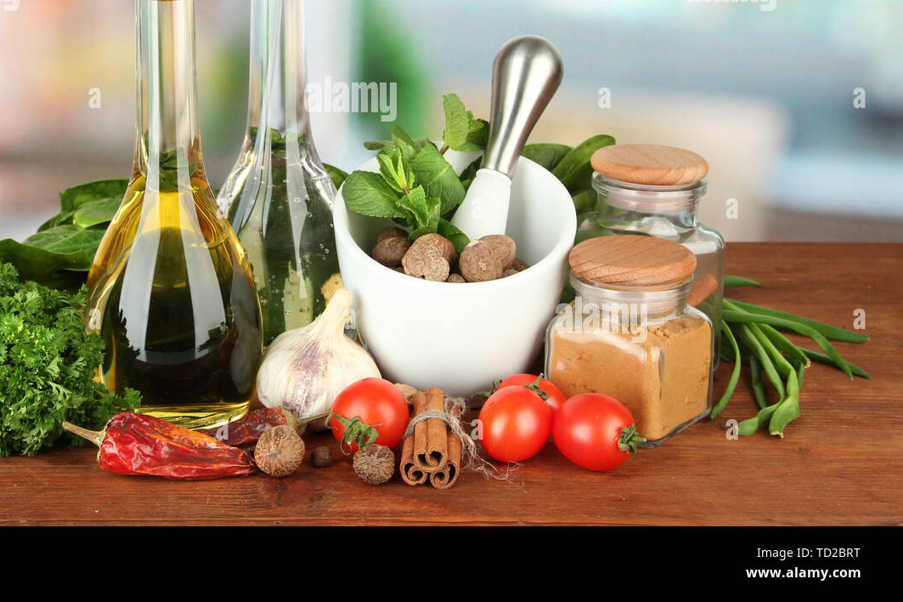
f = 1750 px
Can you tell me whether the white pestle or the dried red chili pepper at (x=163, y=450) is closer to the camera?
The dried red chili pepper.
Am I right that the dried red chili pepper at (x=163, y=450) is wider than 9 mm? Yes or no?
Yes.
Looking at the glass spice jar at (x=659, y=212), how wide is it? Report lengths in millimeters.
Roughly 60 mm.
Decide: the dried red chili pepper at (x=163, y=450) or the glass spice jar at (x=659, y=212), larger in actual size.
The glass spice jar.
